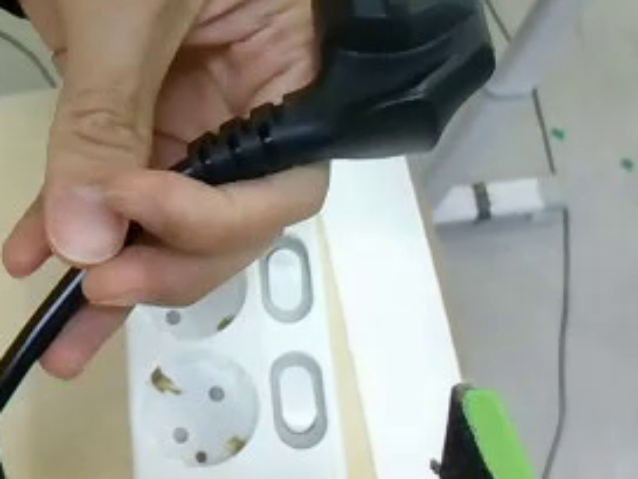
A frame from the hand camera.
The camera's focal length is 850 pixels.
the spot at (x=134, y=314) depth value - 279 mm
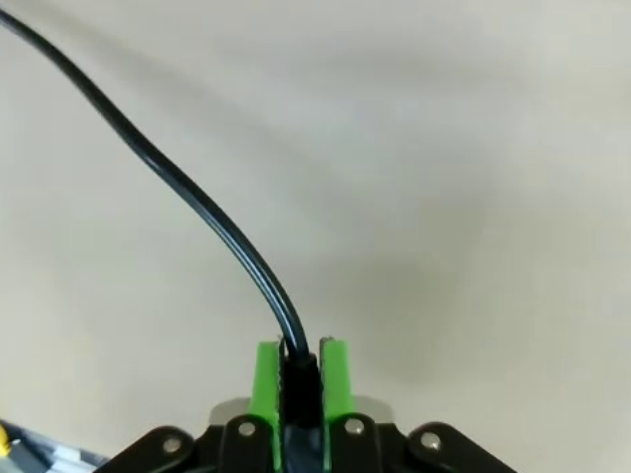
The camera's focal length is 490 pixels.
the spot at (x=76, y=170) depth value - 251 mm
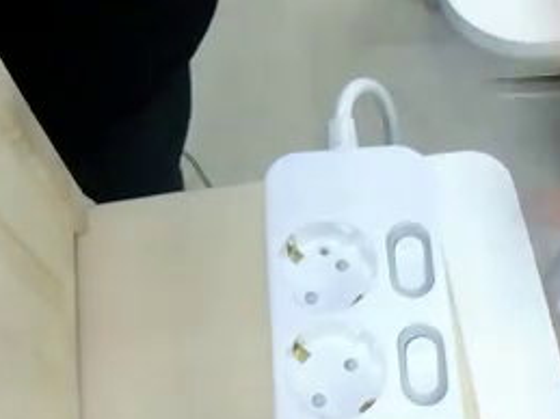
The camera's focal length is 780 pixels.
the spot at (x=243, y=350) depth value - 324 mm
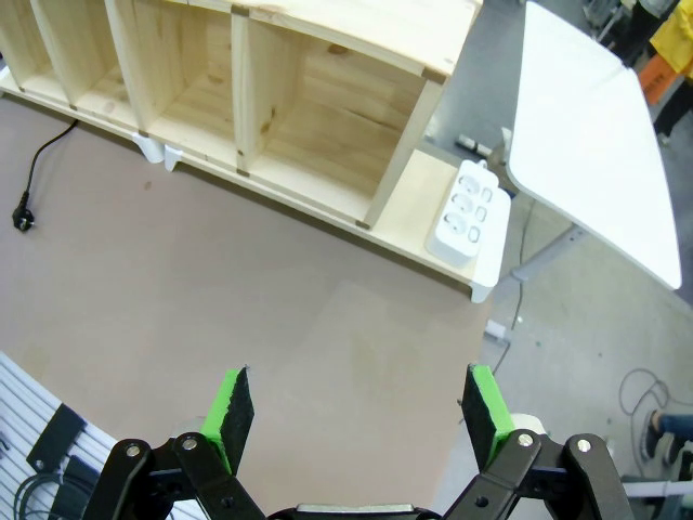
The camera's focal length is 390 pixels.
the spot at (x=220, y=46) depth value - 560 mm
